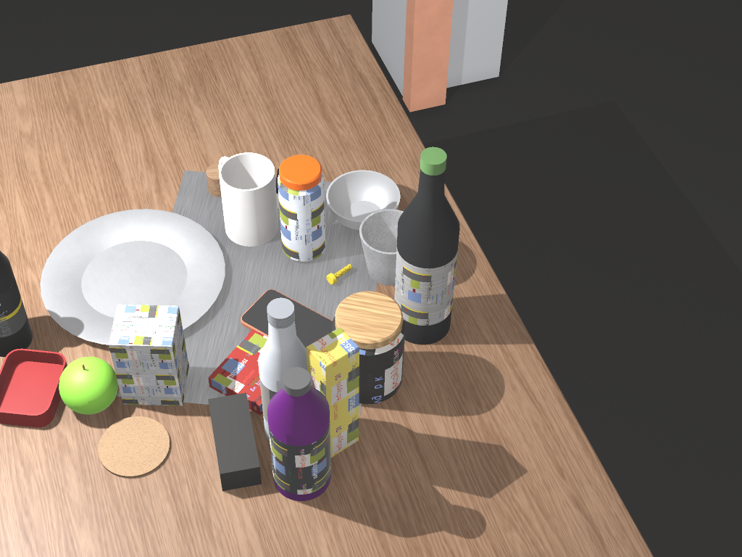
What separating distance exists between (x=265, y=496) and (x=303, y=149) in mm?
608

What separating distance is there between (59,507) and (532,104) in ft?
7.096

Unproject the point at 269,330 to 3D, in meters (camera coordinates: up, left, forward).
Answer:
(-0.057, 0.112, 1.305)

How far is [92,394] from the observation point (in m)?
1.427

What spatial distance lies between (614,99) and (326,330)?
193.9 cm

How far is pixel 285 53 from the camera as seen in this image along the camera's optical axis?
1.956 metres

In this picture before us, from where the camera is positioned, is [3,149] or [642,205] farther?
[642,205]

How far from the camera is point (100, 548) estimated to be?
4.425 ft

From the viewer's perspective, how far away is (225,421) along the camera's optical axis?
1.422m

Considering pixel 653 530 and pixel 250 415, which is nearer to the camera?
pixel 250 415

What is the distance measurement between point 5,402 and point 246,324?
0.320 m

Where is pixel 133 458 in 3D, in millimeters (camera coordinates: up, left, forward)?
(-217, 287, 1425)

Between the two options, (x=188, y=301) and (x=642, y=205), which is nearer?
(x=188, y=301)

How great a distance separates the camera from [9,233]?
1676 millimetres

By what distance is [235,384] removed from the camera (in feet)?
4.848

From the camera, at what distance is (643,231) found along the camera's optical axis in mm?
2925

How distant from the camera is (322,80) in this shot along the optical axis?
6.270ft

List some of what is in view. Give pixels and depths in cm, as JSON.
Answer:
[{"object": "jar", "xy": [375, 341], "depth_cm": 139.4}, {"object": "bottle", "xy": [299, 437], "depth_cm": 129.3}]
